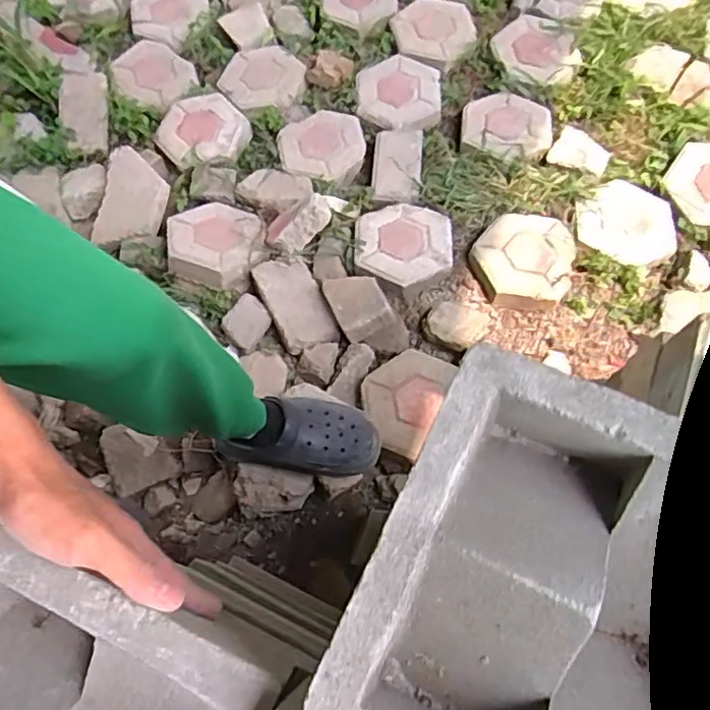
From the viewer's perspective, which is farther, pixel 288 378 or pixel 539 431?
pixel 288 378

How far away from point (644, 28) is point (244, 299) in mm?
1122

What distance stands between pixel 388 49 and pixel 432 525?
1384 millimetres

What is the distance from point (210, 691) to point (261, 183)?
44.08 inches

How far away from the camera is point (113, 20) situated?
1466 millimetres

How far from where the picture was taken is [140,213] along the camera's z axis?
1214 millimetres

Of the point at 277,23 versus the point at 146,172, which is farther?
the point at 277,23

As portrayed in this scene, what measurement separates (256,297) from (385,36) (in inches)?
28.91

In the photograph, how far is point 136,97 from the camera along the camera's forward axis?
1375 mm

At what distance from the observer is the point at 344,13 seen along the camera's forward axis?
4.850 ft

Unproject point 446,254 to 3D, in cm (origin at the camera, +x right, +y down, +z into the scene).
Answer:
(17.7, -19.5, 113.4)

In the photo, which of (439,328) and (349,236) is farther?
(349,236)

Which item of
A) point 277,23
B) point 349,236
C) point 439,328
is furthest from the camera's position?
point 277,23

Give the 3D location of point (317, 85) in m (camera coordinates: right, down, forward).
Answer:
(-0.088, -0.636, 1.379)

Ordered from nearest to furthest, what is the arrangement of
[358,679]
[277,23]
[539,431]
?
[358,679]
[539,431]
[277,23]

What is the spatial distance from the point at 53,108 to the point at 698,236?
1427 mm

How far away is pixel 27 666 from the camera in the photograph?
32.3 cm

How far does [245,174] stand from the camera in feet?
4.268

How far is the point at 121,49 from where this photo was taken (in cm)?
145.7

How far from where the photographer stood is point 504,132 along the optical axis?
50.47 inches

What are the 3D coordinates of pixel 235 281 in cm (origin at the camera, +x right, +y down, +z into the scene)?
(-23.8, -14.7, 116.3)

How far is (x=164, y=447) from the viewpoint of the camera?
1.064m

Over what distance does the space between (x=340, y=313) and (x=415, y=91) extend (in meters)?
0.600
